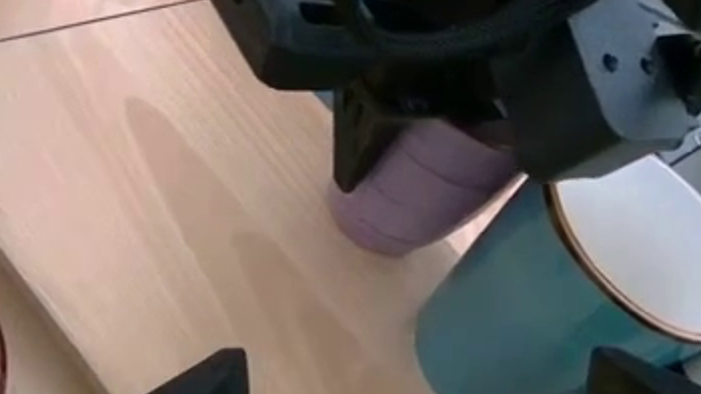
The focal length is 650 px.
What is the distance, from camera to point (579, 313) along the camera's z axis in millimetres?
227

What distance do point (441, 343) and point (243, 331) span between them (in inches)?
3.57

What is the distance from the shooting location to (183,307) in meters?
0.279

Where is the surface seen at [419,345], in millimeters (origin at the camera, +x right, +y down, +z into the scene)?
(34, 73, 314)

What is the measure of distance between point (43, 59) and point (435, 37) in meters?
0.223

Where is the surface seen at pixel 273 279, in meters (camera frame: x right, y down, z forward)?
(-0.036, 0.039, 0.307)

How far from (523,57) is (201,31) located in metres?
0.243

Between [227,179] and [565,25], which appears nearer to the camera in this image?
[565,25]

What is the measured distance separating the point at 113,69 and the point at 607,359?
0.308 meters

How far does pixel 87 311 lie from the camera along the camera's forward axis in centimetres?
26.0

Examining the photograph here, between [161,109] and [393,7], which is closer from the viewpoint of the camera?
[393,7]

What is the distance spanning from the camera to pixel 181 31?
38.4 centimetres

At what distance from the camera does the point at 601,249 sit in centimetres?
22.5

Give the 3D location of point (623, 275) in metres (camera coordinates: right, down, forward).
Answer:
(0.096, 0.027, 0.223)

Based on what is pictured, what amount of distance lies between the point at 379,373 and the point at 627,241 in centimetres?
12.8

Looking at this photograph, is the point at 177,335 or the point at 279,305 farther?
the point at 279,305

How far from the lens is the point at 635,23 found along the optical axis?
0.678 feet

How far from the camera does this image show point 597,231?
23.1cm

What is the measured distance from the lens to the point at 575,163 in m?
0.191

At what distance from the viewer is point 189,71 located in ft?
1.208

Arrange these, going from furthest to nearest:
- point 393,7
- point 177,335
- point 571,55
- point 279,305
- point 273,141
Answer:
1. point 273,141
2. point 279,305
3. point 177,335
4. point 393,7
5. point 571,55

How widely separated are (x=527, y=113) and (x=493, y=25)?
0.029 m

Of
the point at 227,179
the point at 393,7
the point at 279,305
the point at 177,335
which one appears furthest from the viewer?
the point at 227,179
